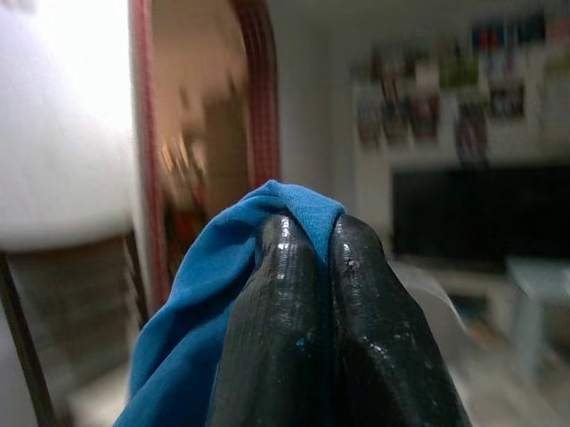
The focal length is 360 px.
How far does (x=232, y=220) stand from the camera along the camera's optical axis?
11.2 centimetres

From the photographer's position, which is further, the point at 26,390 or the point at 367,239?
the point at 26,390

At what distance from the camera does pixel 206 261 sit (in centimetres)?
11.2

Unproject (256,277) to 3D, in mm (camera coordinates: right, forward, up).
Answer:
(-6, 70, -12)

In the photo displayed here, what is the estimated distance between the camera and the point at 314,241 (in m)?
0.077

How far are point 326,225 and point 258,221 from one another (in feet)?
0.100

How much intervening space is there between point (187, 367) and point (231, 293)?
23mm

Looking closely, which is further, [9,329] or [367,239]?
[9,329]

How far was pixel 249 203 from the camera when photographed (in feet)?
0.355

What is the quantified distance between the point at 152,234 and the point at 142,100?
1.485 feet

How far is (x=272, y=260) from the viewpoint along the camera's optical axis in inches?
2.72

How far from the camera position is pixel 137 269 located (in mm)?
1164

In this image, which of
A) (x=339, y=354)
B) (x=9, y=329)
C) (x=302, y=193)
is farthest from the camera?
(x=9, y=329)

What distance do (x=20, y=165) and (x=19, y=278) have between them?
11.40 inches

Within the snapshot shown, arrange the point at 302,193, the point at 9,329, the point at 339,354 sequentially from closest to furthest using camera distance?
the point at 339,354
the point at 302,193
the point at 9,329

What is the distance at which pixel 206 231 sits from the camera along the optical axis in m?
0.116

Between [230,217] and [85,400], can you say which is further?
[85,400]

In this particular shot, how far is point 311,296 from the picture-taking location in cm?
6.3

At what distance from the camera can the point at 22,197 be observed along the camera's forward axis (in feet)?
2.992

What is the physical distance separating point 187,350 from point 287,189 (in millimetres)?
50

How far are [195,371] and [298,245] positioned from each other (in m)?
0.044

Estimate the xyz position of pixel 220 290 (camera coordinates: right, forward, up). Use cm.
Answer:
(-1.9, 10.3, -2.2)

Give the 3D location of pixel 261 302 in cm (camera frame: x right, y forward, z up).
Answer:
(-0.4, 6.2, -1.5)
